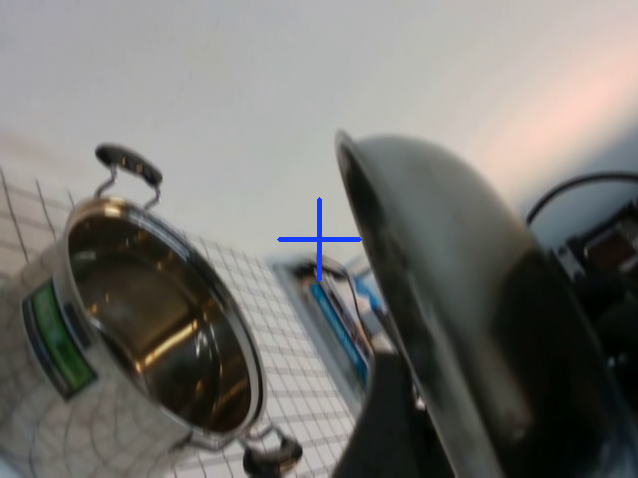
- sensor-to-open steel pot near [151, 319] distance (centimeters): 55.9
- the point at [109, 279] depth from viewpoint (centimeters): 54.7
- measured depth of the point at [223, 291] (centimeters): 56.8
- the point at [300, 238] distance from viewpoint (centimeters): 111.9
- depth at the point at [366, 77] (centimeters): 76.4
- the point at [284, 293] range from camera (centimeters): 118.5
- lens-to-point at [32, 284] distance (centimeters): 41.4
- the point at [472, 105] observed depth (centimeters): 92.1
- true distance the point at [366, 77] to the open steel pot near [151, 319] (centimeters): 41.1
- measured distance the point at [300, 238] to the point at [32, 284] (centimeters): 72.6
